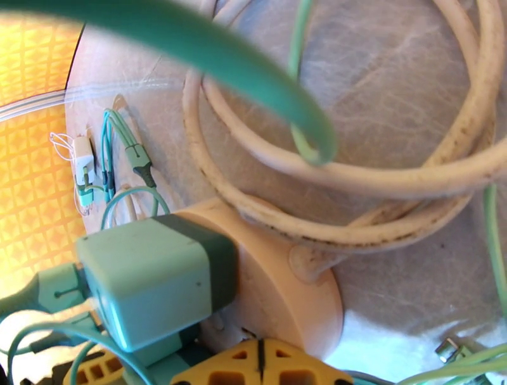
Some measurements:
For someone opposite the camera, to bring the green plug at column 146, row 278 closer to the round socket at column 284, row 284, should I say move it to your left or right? Left.
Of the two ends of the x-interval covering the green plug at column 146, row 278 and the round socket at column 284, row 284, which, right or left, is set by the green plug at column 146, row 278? Left.
